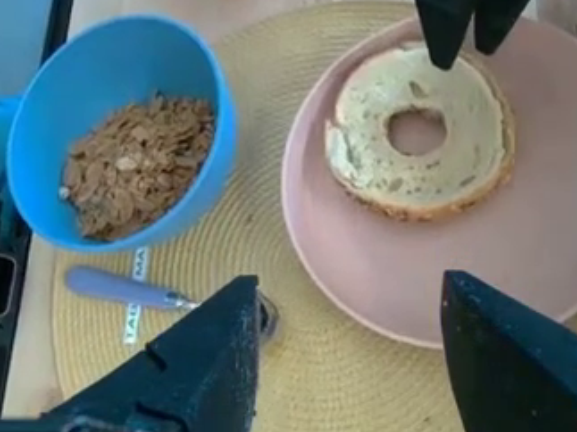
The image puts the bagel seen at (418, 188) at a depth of 13 inches.
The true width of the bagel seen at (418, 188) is 4 inches.
